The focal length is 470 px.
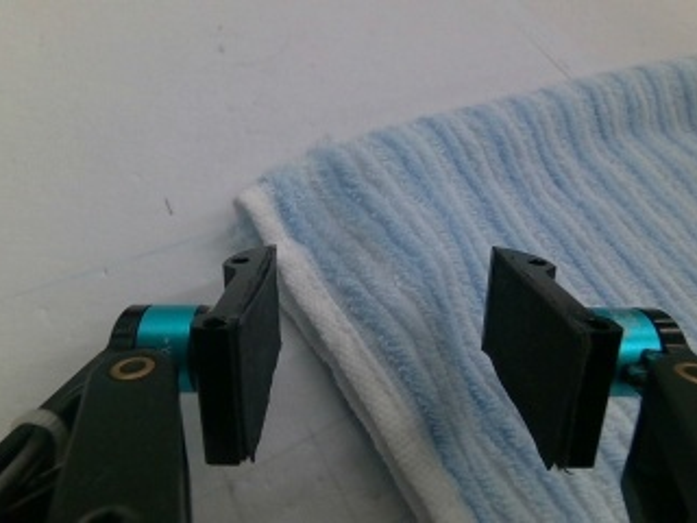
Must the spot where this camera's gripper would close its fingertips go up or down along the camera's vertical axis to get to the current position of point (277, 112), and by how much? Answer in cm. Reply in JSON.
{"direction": "up", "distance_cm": 5.7}

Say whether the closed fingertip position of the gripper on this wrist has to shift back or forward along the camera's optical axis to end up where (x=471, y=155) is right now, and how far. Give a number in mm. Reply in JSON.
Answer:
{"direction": "forward", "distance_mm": 43}

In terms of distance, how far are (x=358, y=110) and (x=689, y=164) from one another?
0.136m

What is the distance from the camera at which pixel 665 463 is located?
0.203 ft

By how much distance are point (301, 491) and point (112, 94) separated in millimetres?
123

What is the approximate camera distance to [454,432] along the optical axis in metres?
0.113

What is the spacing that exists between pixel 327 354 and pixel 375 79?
0.368ft

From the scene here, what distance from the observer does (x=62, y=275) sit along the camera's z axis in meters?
0.108

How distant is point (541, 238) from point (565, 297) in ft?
0.239

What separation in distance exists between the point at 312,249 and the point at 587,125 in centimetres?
12.6

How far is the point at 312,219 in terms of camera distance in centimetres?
12.6

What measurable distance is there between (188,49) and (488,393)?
0.472 feet

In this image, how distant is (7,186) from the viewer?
0.379 feet

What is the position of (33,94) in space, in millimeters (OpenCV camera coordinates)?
(-90, -48, 132)

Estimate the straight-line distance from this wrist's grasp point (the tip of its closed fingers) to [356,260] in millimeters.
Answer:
17

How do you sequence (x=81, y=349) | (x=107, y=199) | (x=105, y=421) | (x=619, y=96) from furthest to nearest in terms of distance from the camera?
(x=619, y=96) > (x=107, y=199) > (x=81, y=349) > (x=105, y=421)

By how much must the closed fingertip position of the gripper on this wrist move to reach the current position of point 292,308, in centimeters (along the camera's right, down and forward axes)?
(-2.1, 0.4, 0.5)

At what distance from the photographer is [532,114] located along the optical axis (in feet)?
0.552

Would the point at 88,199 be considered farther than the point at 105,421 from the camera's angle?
Yes

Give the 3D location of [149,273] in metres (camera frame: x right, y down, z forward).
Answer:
(-0.048, 0.003, 0.114)

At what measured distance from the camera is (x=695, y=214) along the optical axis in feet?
0.585

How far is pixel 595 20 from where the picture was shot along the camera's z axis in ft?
0.846

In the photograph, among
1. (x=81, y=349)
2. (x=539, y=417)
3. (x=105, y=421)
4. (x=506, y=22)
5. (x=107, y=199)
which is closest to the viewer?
(x=105, y=421)

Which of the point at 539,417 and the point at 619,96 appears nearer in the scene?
the point at 539,417

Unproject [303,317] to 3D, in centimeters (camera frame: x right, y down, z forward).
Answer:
(-1.1, 1.4, 11.8)

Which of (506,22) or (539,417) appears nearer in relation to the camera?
(539,417)

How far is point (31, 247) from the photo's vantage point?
0.358ft
